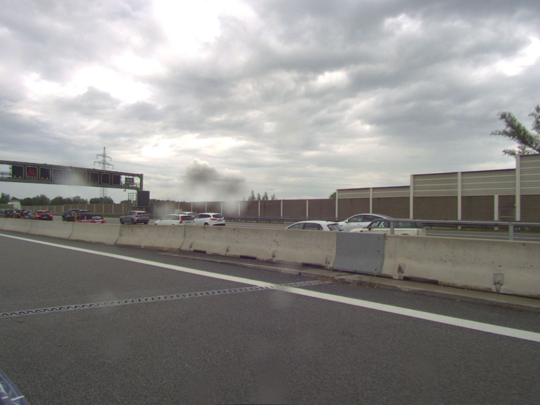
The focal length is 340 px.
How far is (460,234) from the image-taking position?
19.8 feet

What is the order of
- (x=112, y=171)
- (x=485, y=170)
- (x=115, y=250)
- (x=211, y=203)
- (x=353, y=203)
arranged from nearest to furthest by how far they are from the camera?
(x=115, y=250), (x=485, y=170), (x=353, y=203), (x=211, y=203), (x=112, y=171)

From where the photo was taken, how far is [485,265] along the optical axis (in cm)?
567

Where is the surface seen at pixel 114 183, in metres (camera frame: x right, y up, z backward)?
(-27.75, 3.26, -58.92)

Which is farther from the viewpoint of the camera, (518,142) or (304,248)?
(518,142)

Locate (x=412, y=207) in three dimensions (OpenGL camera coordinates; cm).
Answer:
(1329, -45, -3211)

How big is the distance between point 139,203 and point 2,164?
2159 cm

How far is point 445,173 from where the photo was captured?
30434 millimetres

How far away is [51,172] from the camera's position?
51.0m

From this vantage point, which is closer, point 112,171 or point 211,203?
point 211,203

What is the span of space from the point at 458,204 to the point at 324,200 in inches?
532

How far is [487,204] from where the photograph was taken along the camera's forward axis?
28.2 metres

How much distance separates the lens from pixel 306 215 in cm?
4026

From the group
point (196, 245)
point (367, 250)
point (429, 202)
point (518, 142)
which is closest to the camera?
point (367, 250)

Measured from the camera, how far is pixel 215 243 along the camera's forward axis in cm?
982

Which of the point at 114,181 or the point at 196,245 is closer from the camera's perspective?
the point at 196,245

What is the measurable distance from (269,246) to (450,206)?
26.6 m

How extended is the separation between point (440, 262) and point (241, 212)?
139 feet

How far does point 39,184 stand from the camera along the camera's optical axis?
50.2 meters

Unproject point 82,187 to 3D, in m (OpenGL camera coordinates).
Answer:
(-31.41, 2.42, -55.21)

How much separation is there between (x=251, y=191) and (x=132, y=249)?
61.0 metres

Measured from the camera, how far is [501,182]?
27.8 metres

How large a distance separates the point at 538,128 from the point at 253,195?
157 ft
